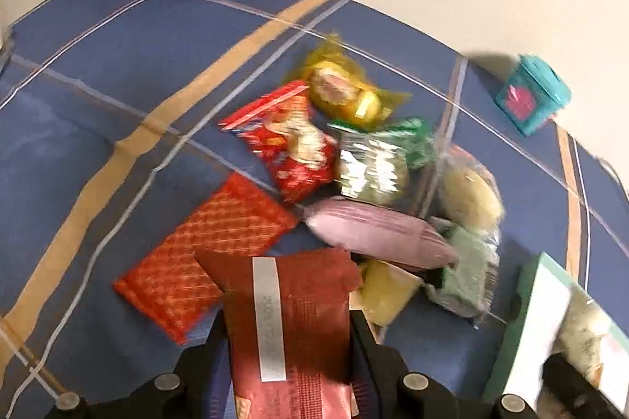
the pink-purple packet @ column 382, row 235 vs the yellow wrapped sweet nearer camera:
the pink-purple packet
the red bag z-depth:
9.2in
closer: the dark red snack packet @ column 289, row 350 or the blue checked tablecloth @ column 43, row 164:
the dark red snack packet
